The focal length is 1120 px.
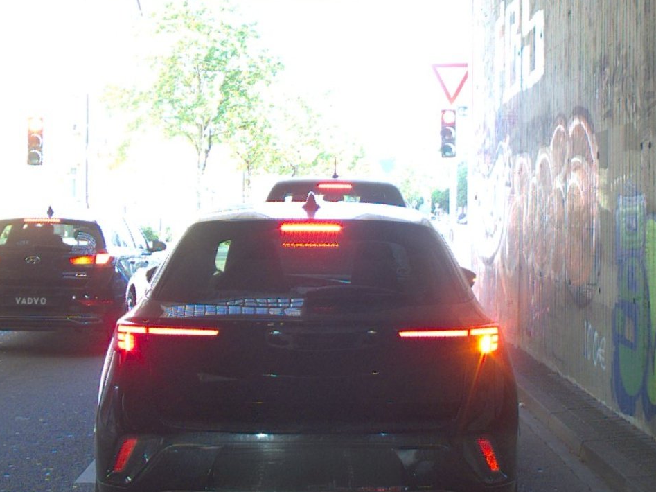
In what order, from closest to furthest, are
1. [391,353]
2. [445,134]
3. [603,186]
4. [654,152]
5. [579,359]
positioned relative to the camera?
[391,353], [654,152], [603,186], [579,359], [445,134]

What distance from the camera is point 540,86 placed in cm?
1097

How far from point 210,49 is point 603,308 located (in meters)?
48.1

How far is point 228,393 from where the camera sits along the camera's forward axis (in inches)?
171

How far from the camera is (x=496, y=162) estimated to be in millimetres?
13734

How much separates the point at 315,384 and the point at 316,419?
0.14 meters

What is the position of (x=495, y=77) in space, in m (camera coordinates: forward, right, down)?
(13.67, 2.07, -1.98)

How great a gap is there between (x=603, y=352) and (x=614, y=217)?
1.03 meters

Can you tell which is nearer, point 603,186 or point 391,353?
point 391,353

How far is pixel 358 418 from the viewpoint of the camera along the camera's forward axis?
4.33m

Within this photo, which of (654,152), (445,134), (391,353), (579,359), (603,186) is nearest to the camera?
(391,353)

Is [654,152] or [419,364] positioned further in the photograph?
[654,152]

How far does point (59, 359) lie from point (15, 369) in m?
0.54

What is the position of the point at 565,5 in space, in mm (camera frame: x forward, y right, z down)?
(9855, 2117, -2039)

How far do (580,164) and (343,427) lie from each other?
5.62 m

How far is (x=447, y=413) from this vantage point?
4.28m

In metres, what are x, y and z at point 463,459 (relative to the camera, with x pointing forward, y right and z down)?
(4.40, 0.53, 0.80)

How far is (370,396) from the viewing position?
14.0 ft

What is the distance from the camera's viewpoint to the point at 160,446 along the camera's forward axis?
441 centimetres

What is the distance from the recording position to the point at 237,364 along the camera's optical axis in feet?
14.1

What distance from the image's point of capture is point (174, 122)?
2136 inches

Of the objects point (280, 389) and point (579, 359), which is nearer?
point (280, 389)

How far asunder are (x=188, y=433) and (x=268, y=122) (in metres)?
55.1
